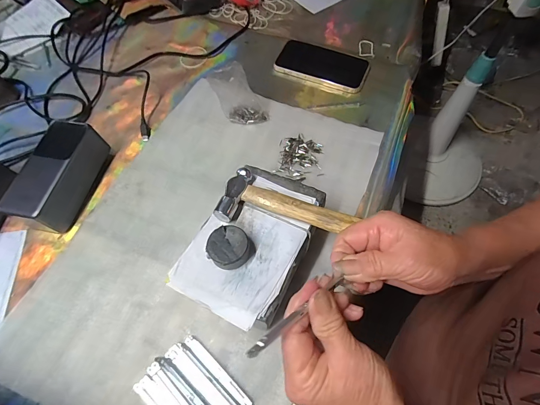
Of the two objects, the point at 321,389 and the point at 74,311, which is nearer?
the point at 321,389

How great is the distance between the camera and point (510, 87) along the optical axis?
1123 mm

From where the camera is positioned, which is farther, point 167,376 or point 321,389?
point 167,376

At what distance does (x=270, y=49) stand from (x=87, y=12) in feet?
1.034

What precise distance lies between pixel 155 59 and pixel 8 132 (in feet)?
0.749

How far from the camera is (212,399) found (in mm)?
311

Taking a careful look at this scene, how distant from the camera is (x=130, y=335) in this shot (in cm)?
34.9

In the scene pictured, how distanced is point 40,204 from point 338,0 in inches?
24.37

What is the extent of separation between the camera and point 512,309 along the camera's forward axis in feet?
0.748

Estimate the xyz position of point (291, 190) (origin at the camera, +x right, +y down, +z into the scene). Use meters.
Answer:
(0.025, -0.013, 0.352)

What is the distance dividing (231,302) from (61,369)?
189 millimetres

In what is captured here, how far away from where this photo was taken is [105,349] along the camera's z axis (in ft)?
1.128

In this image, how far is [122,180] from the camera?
0.439 metres

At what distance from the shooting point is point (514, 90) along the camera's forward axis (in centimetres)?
112.0

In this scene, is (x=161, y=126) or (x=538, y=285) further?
(x=161, y=126)

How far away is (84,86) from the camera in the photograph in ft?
1.707

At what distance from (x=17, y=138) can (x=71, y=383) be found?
0.329m

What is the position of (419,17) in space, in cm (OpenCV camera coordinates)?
(29.8, -36.6, 61.1)

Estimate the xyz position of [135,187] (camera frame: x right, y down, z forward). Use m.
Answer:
(-0.170, -0.019, 0.433)

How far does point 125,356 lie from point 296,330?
21.6cm

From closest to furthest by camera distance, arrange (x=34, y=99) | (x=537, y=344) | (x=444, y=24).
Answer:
(x=537, y=344) → (x=34, y=99) → (x=444, y=24)

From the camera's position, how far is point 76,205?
0.415m

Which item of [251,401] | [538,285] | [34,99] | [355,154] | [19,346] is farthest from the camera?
[34,99]
